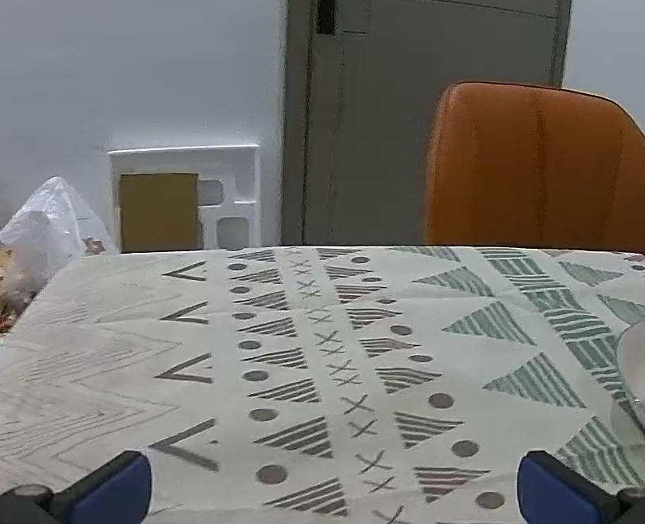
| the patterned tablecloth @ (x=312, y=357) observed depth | 44.5 centimeters |
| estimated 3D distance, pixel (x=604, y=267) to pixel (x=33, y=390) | 59.2 centimeters |
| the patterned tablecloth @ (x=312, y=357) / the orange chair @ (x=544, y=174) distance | 63.5 centimeters |
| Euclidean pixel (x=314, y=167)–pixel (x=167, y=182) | 44.8 centimeters |
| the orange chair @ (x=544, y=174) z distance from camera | 91.5 centimeters |
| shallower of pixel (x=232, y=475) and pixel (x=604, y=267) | pixel (x=232, y=475) |
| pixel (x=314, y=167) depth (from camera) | 180.8 centimeters |
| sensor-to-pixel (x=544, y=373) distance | 43.3 centimeters |
